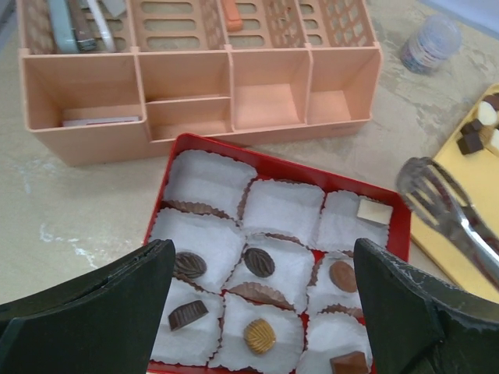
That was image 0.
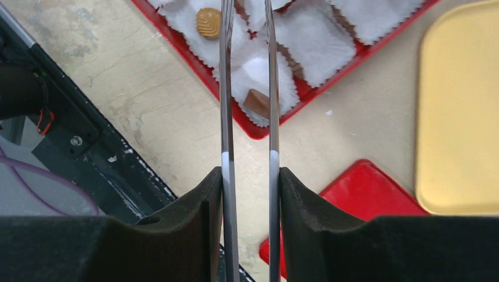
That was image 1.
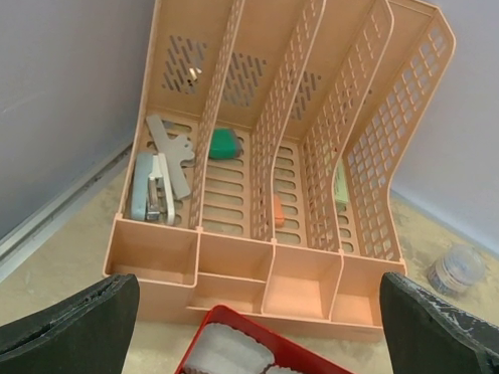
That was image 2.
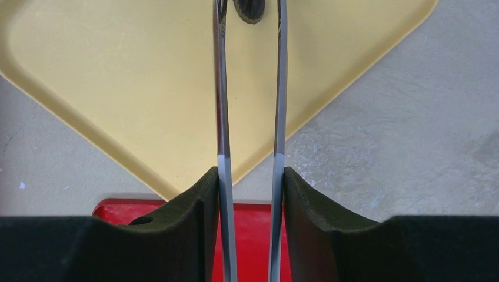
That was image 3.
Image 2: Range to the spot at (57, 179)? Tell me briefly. Roughly 552 millimetres from the viewpoint.
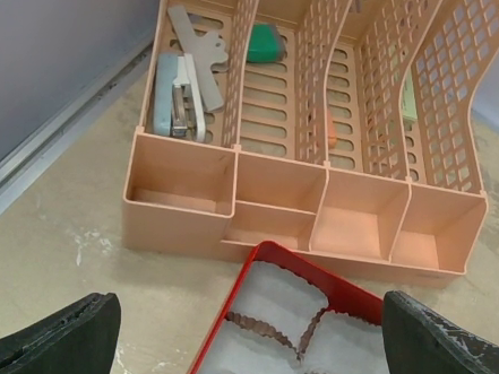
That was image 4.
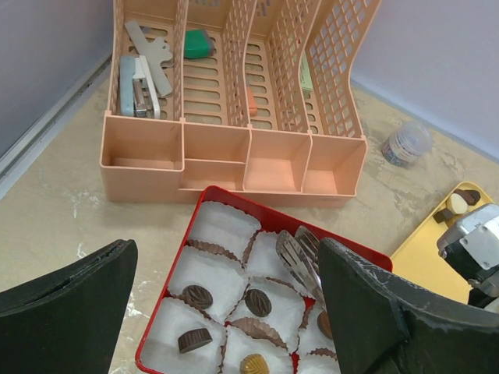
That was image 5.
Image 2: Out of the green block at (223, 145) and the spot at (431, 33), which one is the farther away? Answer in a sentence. The green block at (223, 145) is deeper.
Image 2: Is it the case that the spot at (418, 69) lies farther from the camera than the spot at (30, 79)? Yes.
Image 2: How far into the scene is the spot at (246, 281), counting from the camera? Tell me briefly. Roughly 454 millimetres.
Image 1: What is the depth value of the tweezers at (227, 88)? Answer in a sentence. I'd say 138 millimetres.
